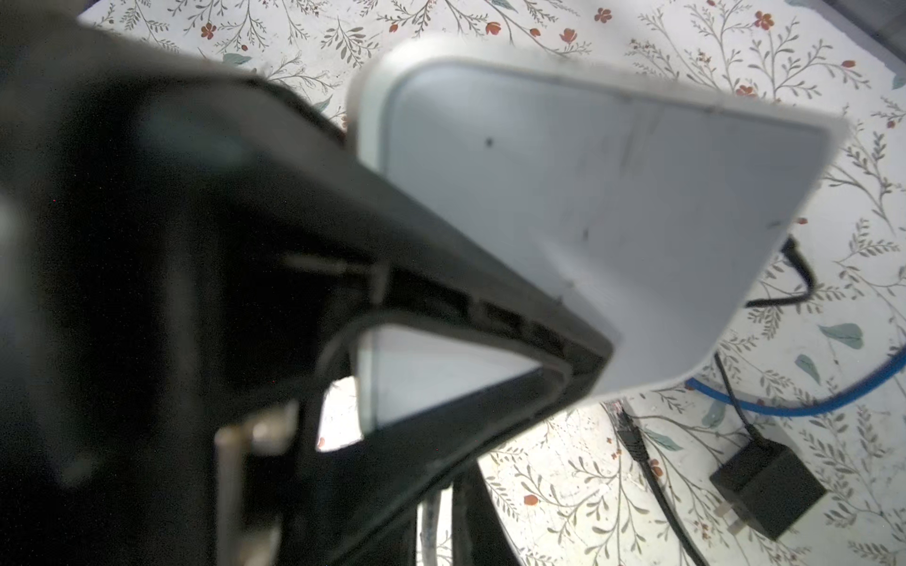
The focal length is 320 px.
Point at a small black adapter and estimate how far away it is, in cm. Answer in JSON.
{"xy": [766, 482], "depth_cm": 21.5}
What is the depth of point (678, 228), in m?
0.066
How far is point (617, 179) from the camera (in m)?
0.056
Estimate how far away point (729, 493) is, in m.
0.225
